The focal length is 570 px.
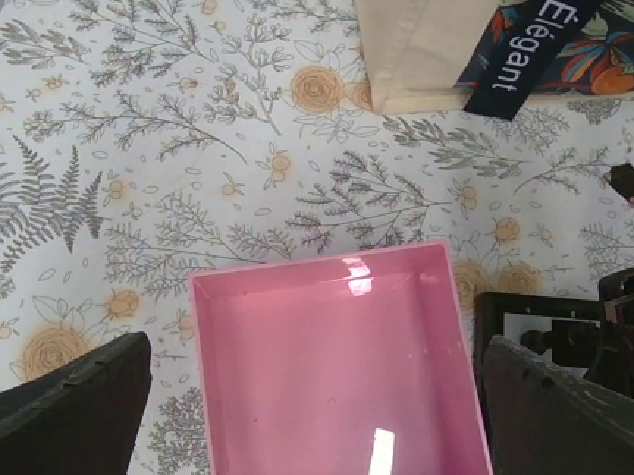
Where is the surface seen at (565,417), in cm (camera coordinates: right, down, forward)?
(4.1, 3.0, 9.1)

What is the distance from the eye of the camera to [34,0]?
1.451ft

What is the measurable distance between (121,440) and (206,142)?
31.3 centimetres

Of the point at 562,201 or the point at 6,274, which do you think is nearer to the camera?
the point at 6,274

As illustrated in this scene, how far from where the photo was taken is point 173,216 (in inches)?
15.81

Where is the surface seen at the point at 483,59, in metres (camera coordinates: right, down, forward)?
(0.112, -0.119, 0.389)

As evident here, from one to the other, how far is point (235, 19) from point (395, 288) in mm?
239

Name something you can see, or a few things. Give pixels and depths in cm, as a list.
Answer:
- pink tray (319, 266): 33.8 cm

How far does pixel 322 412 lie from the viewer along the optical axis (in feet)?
1.202

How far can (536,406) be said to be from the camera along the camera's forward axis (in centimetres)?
10.5

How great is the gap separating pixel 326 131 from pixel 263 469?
9.48 inches

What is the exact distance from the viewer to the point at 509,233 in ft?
1.360

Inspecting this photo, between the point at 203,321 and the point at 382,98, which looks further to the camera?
the point at 382,98

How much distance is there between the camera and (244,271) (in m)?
0.325

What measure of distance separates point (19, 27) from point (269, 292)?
0.905 ft

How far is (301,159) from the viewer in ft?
1.379

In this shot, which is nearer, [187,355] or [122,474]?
[122,474]

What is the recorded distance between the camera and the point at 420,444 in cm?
36.4
